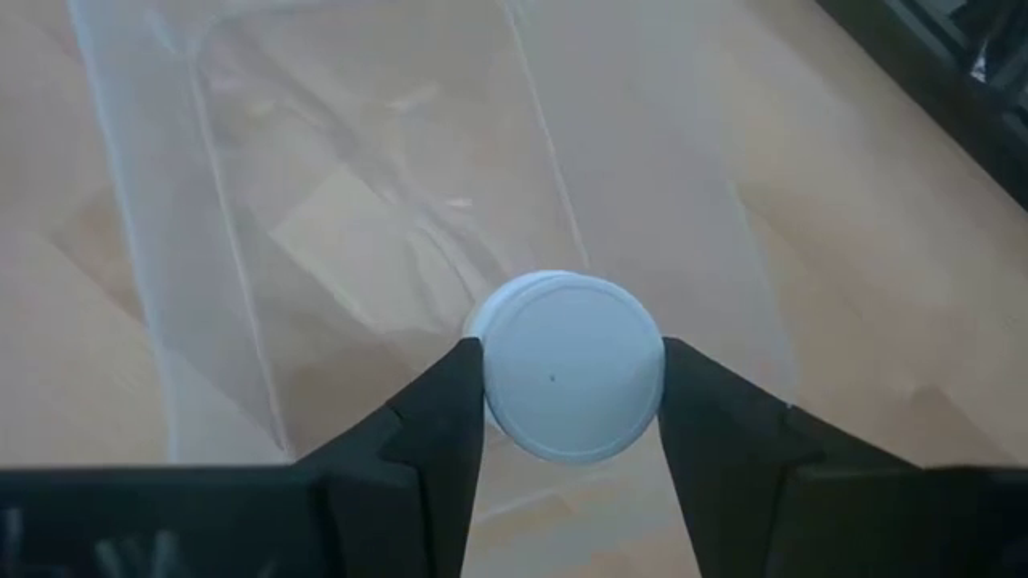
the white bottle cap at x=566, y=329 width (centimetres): 3.4
